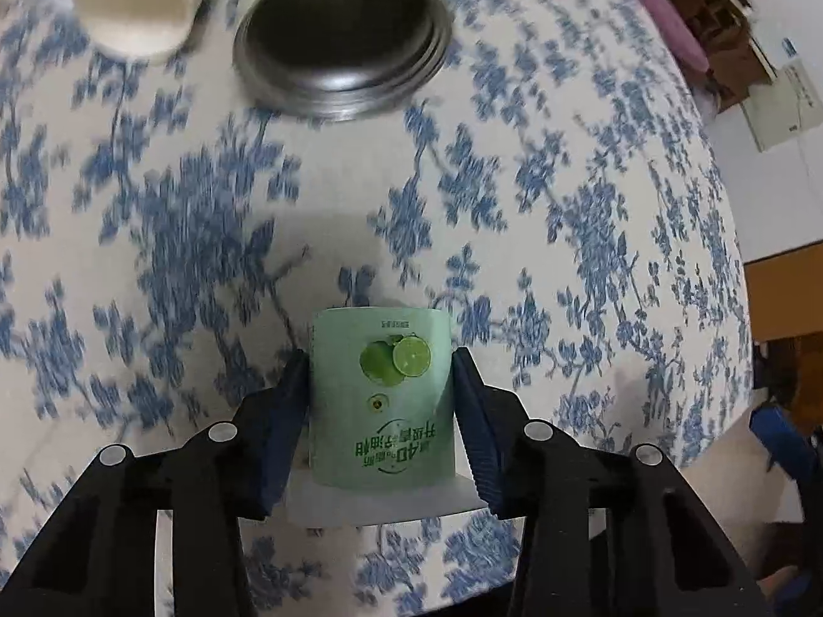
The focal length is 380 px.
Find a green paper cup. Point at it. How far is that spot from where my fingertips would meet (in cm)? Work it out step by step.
Where the fingertips would meet: pixel (381, 362), depth ≈ 13.1 cm
Green paper cup: pixel (380, 419), depth ≈ 9.9 cm
Ahead = object depth - fingertip depth = 9.9 - 13.1 = -3.2 cm
Right of the fingertips ≈ 0.0 cm
Down from the fingertips ≈ 0.8 cm
Total distance = sqrt(ahead^2 + right^2 + down^2) = sqrt((-3.2)^2 + 0.0^2 + 0.8^2) = 3.3 cm
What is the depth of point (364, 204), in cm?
17.7
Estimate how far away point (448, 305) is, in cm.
17.9
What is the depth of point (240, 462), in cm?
7.1
